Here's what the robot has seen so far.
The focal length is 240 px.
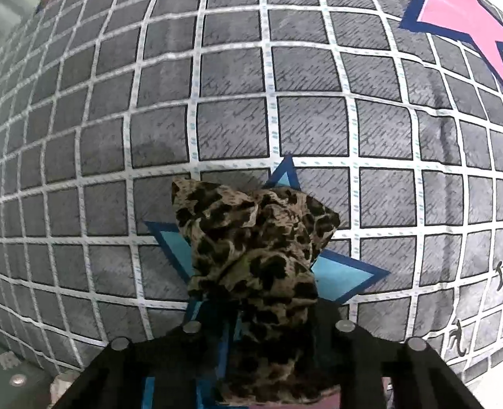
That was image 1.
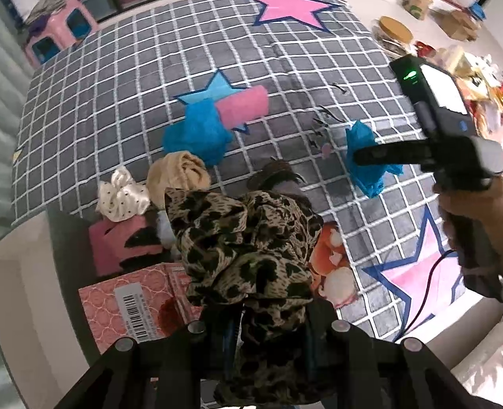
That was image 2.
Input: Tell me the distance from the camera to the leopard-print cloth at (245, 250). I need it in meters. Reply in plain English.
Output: The picture puts the leopard-print cloth at (245, 250) at a depth of 0.09 meters.
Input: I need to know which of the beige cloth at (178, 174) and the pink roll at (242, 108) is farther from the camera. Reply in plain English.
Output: Ranking the beige cloth at (178, 174) and the pink roll at (242, 108) by depth, the farther comes out as the pink roll.
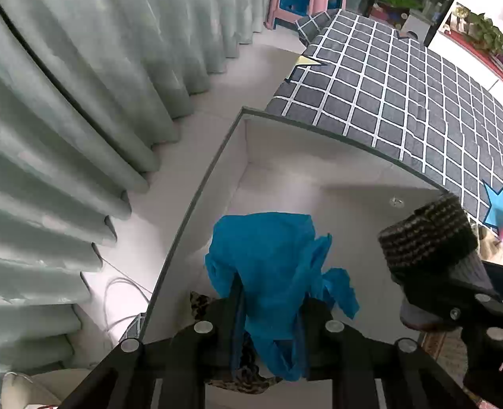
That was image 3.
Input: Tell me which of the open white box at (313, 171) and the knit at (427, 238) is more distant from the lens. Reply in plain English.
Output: For the open white box at (313, 171) versus the knit at (427, 238), the deeper object is the open white box.
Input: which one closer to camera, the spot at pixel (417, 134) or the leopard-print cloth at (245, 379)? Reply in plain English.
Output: Comparing the spot at pixel (417, 134) and the leopard-print cloth at (245, 379), the smaller distance from the camera belongs to the leopard-print cloth at (245, 379).
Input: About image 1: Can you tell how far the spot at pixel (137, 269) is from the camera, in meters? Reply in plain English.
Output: From where the picture was taken, the spot at pixel (137, 269) is about 0.11 meters away.
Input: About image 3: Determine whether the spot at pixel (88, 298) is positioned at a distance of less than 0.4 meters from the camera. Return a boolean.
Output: False
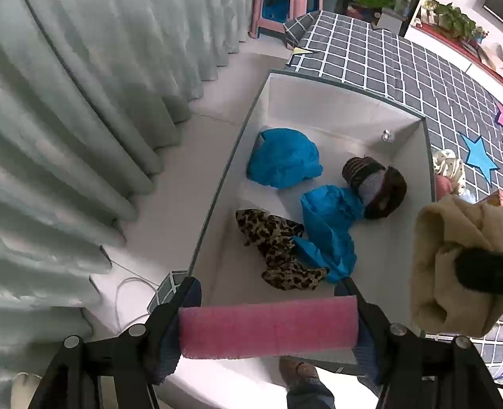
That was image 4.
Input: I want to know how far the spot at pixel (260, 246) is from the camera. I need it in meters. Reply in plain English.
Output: From the viewpoint of this photo, the spot at pixel (260, 246) is 0.24 meters away.
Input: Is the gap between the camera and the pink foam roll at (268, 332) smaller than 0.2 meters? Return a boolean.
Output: True
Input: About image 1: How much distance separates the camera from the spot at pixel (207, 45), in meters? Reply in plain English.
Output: Along the camera's viewing axis, the spot at pixel (207, 45) is 0.11 meters out.
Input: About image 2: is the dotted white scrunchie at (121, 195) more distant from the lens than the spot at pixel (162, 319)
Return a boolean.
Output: True
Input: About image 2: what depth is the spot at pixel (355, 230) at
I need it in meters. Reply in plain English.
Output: The range from the camera to the spot at pixel (355, 230) is 0.30 meters.
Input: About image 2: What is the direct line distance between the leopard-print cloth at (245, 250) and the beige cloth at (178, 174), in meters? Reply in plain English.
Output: The vector from the leopard-print cloth at (245, 250) to the beige cloth at (178, 174) has a length of 0.18 meters.
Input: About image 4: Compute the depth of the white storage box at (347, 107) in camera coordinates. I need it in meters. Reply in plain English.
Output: The white storage box at (347, 107) has a depth from the camera of 0.27 meters.
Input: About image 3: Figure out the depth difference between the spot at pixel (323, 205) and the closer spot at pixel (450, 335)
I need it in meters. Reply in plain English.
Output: The camera's distance to the spot at pixel (323, 205) is greater than its distance to the spot at pixel (450, 335) by 0.12 meters.
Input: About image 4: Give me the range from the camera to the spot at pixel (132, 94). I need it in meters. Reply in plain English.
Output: Along the camera's viewing axis, the spot at pixel (132, 94) is 0.66 meters out.
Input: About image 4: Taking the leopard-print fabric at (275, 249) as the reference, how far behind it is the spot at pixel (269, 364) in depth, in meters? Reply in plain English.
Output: Behind the leopard-print fabric at (275, 249), at a greater camera distance, sits the spot at pixel (269, 364), by 0.45 meters.
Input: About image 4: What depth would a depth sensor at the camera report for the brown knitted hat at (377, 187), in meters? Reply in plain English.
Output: Judging by eye, the brown knitted hat at (377, 187) is 0.24 meters from the camera.
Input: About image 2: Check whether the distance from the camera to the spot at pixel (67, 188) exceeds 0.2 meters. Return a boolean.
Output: True
